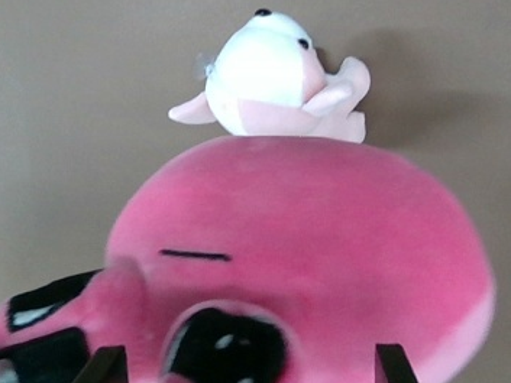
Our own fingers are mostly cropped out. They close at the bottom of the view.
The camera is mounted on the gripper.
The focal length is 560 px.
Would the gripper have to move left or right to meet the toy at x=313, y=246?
The toy at x=313, y=246 lies to the gripper's right.

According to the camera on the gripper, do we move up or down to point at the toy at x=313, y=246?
As shown by the wrist cam, the gripper reaches the toy at x=313, y=246 in aim by moving up.

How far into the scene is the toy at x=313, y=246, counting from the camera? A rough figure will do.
The camera's distance to the toy at x=313, y=246 comes out to 164mm.

